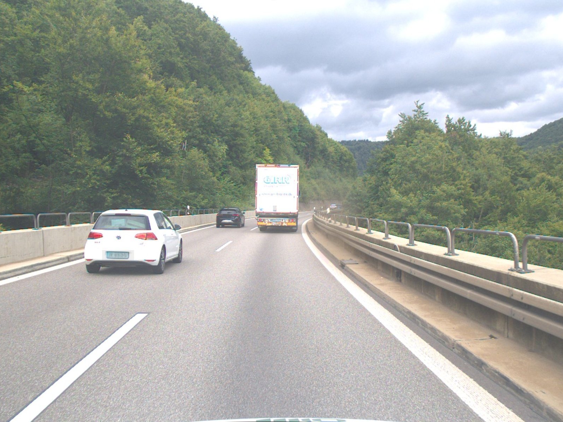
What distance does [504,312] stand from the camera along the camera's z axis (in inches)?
257

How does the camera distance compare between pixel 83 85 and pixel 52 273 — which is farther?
pixel 83 85

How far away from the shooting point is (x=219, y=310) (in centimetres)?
841

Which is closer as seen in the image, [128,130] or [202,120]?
[128,130]

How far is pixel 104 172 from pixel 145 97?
752 centimetres

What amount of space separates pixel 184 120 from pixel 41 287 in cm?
5216

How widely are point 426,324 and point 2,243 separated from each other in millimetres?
10041

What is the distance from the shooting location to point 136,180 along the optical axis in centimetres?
3854

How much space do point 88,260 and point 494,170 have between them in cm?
6522

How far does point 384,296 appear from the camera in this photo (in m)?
10.1

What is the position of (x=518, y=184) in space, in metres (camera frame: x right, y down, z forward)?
(29.70, -3.15, 71.63)

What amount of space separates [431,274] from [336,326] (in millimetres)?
2137

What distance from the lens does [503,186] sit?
65210mm

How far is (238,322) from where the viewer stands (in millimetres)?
7587

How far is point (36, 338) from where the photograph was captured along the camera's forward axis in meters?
6.34

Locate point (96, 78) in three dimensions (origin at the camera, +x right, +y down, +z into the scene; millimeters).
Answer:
(-12813, -8774, 39059)

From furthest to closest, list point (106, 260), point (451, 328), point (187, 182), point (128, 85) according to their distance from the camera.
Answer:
point (187, 182)
point (128, 85)
point (106, 260)
point (451, 328)

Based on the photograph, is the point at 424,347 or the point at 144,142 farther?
the point at 144,142

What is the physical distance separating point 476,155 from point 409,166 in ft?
36.6

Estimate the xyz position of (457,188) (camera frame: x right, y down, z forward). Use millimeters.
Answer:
(16229, -2003, 52547)

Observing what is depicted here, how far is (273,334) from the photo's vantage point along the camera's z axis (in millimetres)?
6820

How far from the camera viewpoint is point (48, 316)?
304 inches

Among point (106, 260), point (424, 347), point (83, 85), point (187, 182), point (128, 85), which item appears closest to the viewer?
point (424, 347)
